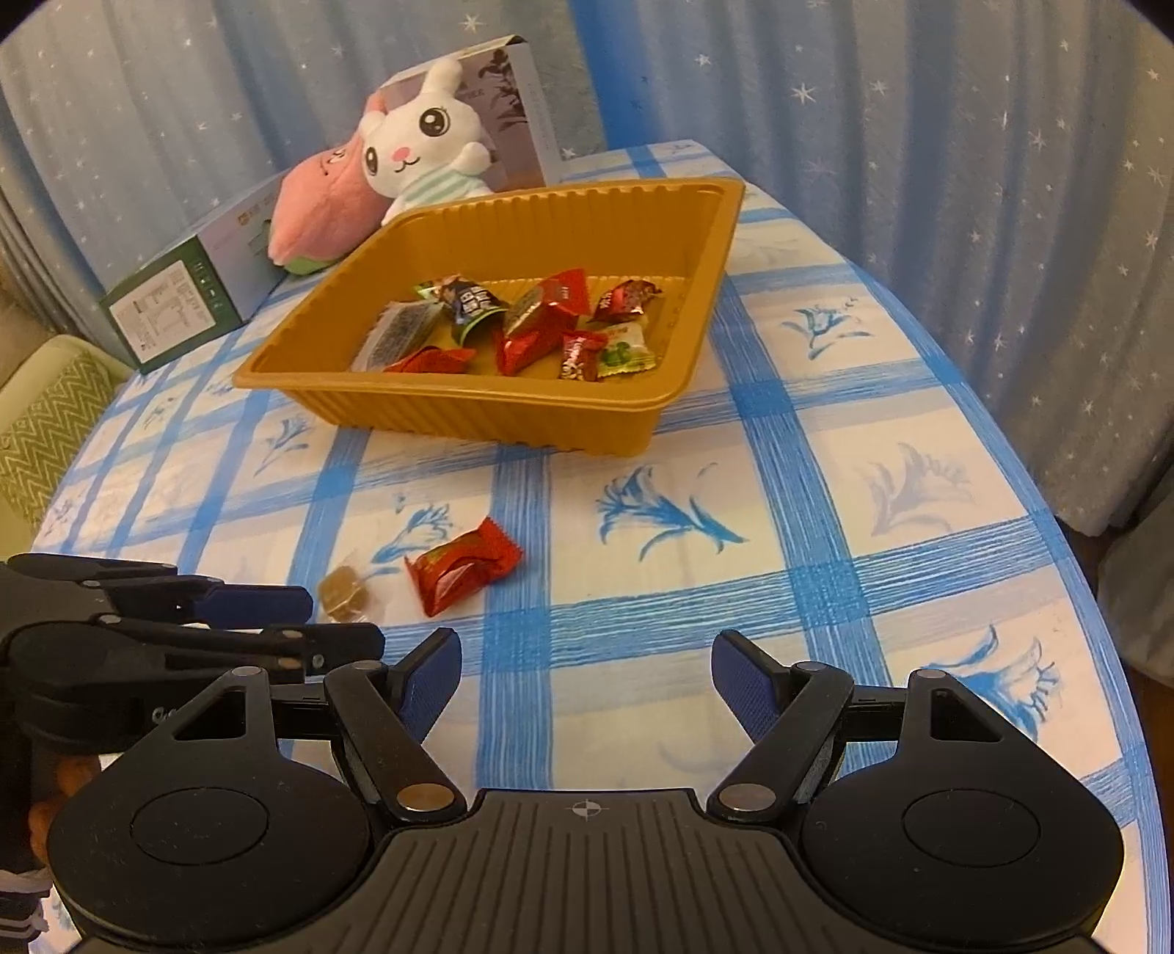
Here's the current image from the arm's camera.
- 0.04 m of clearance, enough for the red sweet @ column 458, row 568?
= yep
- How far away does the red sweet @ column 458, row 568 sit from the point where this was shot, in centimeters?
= 21.8
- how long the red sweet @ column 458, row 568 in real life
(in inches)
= 1.8
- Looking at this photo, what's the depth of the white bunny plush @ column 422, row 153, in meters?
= 0.387
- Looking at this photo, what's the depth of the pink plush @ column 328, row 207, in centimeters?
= 48.2
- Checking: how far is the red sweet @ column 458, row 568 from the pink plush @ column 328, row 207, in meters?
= 0.491
